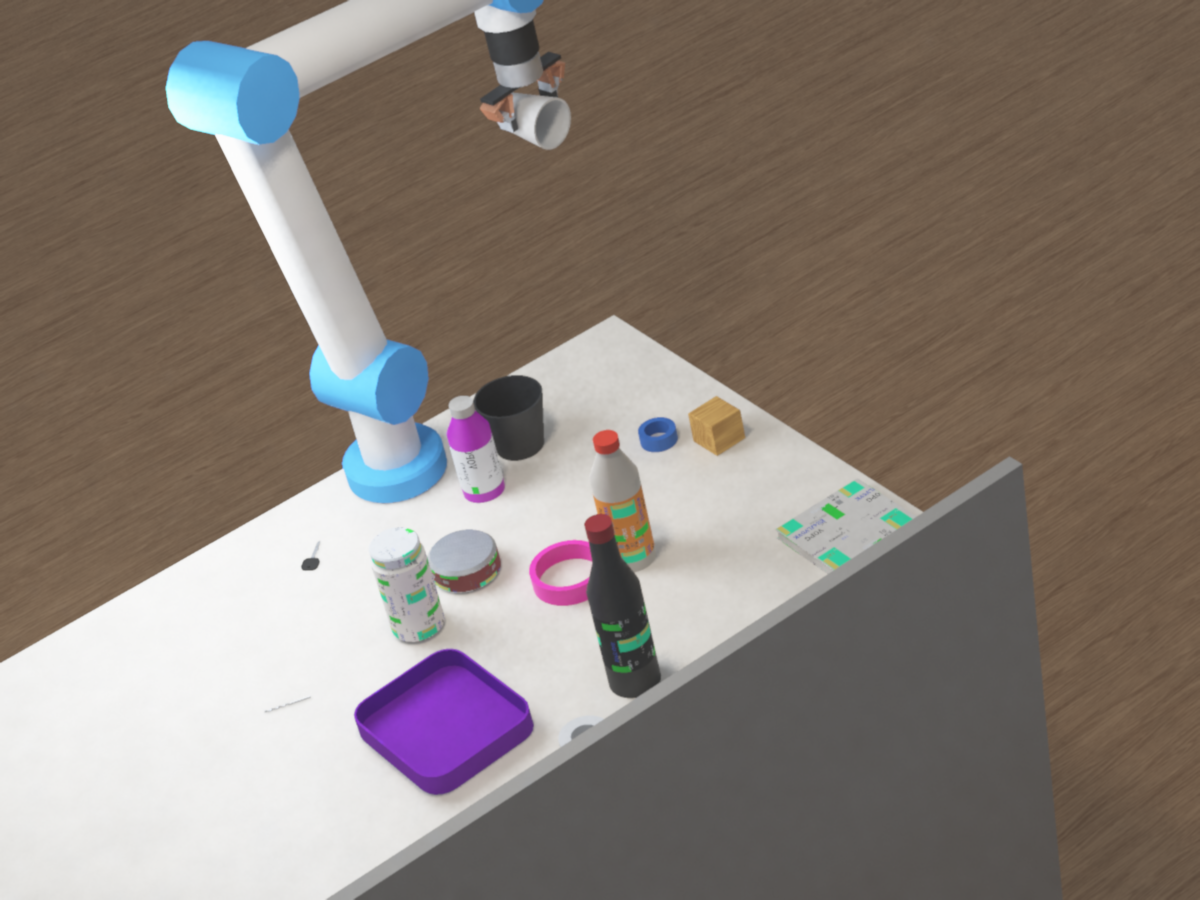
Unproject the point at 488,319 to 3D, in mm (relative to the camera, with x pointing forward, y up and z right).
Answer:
(4685, 258, -221)

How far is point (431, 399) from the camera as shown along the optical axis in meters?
4.504

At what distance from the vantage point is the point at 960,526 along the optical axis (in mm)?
2565

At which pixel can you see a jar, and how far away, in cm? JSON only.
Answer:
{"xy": [406, 584], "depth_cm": 271.5}

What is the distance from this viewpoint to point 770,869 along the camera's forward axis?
2622 mm

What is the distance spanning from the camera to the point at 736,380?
437.5 centimetres

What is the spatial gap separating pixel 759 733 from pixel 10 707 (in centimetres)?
92.1

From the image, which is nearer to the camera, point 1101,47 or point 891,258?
point 891,258

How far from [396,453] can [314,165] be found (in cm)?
244.0

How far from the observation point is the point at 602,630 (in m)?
2.580

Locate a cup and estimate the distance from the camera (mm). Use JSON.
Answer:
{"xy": [513, 415], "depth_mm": 2958}

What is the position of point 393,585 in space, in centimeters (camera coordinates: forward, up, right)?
(271.5, -15.5, -23.7)

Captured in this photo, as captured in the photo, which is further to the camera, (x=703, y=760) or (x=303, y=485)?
(x=303, y=485)

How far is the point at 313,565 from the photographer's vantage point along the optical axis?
2918mm

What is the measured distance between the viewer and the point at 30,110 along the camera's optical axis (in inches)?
227.32

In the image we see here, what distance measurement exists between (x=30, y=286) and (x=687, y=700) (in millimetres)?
3055

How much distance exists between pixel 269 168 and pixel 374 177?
8.394ft

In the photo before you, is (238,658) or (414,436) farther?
(414,436)

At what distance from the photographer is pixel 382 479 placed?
2.978 metres
